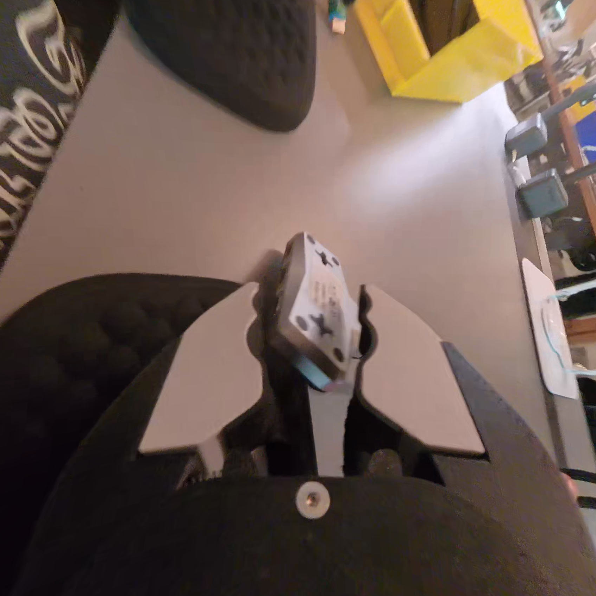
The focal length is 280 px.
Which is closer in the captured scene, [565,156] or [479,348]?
[479,348]

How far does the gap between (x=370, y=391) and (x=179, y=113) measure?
0.184 metres

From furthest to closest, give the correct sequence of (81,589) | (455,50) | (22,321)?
(455,50) > (22,321) > (81,589)

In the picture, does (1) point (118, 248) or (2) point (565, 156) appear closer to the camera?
(1) point (118, 248)

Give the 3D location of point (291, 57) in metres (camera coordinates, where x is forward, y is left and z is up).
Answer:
(0.209, 0.003, 0.173)

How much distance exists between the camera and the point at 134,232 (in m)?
0.141

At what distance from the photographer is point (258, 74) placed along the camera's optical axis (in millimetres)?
188

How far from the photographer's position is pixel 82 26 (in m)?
0.150

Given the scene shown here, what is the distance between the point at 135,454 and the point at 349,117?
1.002ft

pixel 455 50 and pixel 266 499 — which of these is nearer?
pixel 266 499

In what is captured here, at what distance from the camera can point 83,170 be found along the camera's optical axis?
0.444 ft

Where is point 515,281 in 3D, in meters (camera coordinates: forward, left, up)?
(0.432, -0.347, 0.026)

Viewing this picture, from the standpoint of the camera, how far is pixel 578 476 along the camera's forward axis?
0.344 meters

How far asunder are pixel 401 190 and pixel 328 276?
19.5cm

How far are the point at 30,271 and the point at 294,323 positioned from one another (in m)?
0.104

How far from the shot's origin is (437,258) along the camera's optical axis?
1.001 feet

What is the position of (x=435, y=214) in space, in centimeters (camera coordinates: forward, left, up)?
(32.8, -16.5, 9.7)

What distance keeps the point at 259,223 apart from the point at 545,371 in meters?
0.483

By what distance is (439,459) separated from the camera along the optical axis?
0.058 meters

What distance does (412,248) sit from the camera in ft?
0.919

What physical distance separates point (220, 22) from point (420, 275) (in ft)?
0.801

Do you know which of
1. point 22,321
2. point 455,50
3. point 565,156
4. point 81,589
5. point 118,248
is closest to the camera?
point 81,589

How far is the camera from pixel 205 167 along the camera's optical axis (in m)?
0.172
